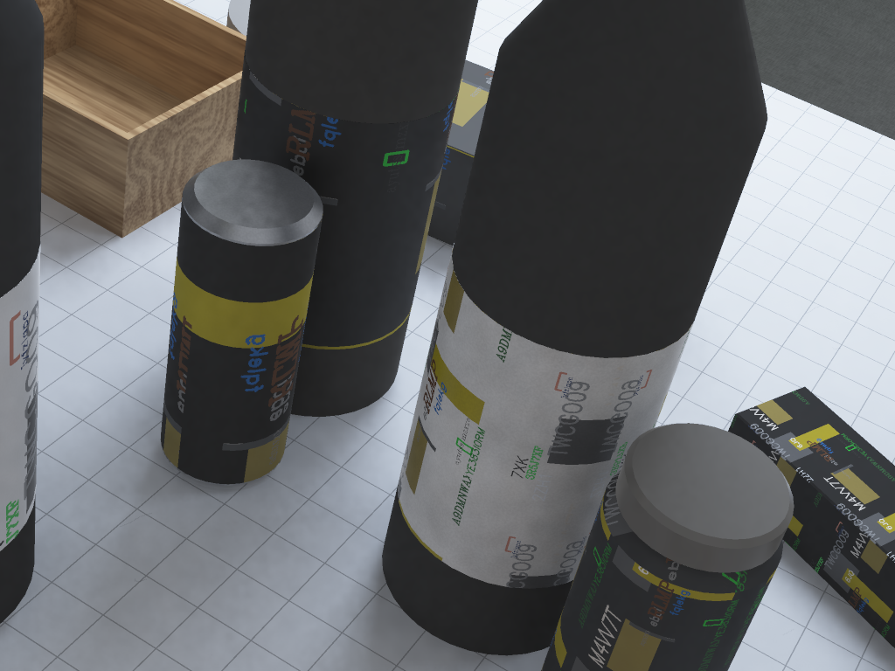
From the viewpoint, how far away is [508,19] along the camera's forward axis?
1.008m

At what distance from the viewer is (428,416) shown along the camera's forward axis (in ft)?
1.789

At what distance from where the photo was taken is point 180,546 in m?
0.600

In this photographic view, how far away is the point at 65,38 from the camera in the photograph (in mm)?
863

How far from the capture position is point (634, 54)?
1.434 ft

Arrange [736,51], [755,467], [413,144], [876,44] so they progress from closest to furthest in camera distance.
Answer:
[736,51] → [755,467] → [413,144] → [876,44]

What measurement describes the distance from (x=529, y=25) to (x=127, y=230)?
13.43 inches

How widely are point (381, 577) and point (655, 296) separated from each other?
193mm

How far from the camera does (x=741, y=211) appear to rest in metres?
0.874

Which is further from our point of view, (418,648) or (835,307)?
(835,307)

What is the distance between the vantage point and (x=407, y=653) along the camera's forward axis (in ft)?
1.900

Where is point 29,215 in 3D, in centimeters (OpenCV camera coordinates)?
(-12.7, -3.7, 45.7)

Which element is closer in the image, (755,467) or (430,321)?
(755,467)

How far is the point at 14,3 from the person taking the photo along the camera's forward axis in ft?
1.373

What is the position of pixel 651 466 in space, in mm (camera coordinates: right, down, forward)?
(65, 41, 474)

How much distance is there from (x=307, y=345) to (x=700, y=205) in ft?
0.772

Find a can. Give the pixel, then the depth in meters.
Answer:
(238, 319), 0.568 meters

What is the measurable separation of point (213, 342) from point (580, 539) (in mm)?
159
